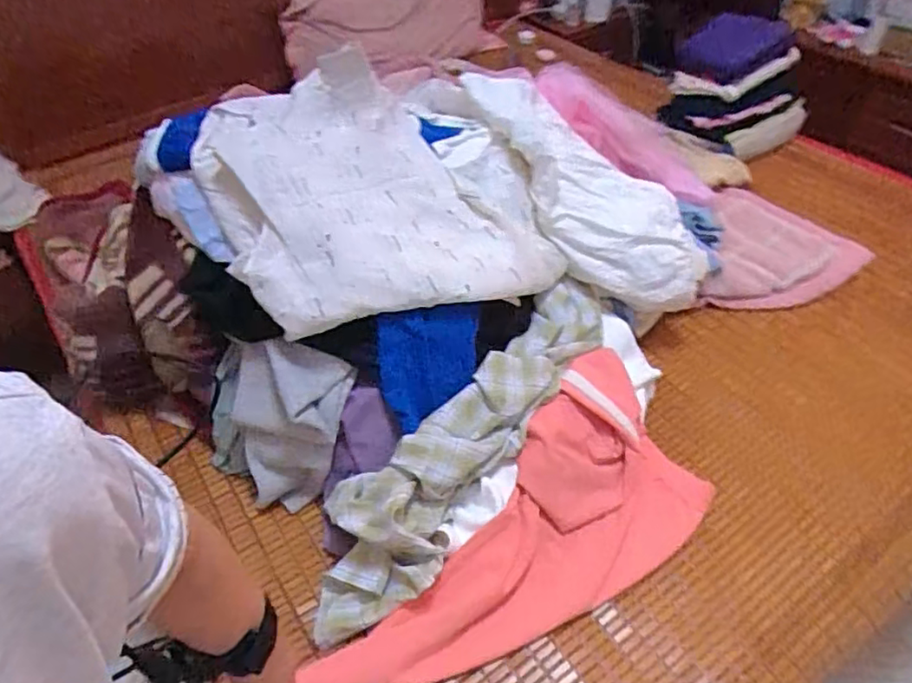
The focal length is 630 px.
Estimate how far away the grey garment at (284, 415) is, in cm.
94.0
